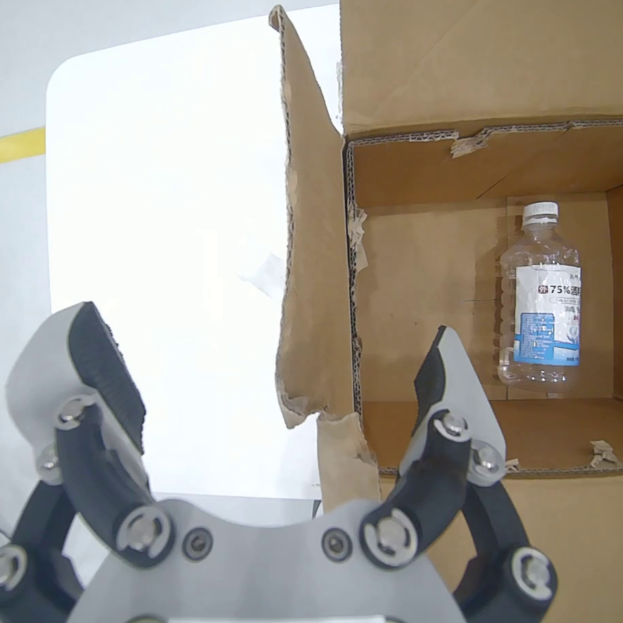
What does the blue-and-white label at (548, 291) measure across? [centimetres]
I'd say 5.5 cm.
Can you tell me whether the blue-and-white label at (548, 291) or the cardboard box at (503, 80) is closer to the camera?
The closer one is the cardboard box.
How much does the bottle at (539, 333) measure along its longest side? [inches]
That's around 7.2 in.
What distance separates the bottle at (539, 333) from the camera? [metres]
Approximately 0.291 m.
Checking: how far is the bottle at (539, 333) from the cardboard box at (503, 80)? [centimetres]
About 21.7 cm apart.
